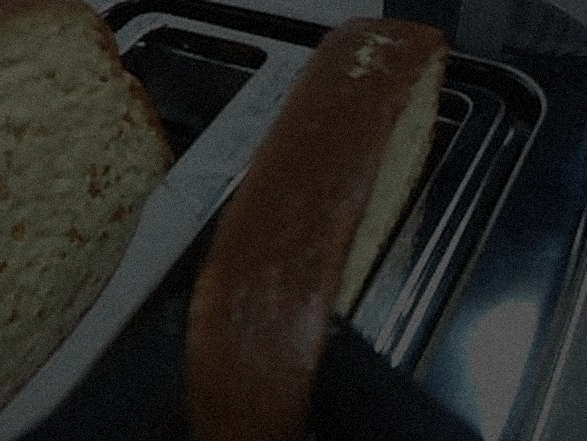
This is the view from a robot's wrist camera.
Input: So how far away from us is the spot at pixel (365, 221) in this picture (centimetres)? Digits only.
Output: 12.3
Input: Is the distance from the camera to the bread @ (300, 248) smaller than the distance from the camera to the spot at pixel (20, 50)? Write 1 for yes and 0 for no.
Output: 1
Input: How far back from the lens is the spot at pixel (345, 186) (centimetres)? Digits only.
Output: 11.9
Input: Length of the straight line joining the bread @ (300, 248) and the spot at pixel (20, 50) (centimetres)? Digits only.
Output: 9.7
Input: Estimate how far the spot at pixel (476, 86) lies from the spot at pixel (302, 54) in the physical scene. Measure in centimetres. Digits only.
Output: 4.4
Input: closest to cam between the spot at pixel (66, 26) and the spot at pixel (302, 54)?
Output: spot at pixel (66, 26)
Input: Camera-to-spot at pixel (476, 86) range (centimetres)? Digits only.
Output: 21.5
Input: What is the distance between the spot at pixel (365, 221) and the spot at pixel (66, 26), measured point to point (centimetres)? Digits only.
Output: 9.9
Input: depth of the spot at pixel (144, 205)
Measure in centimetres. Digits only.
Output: 20.9
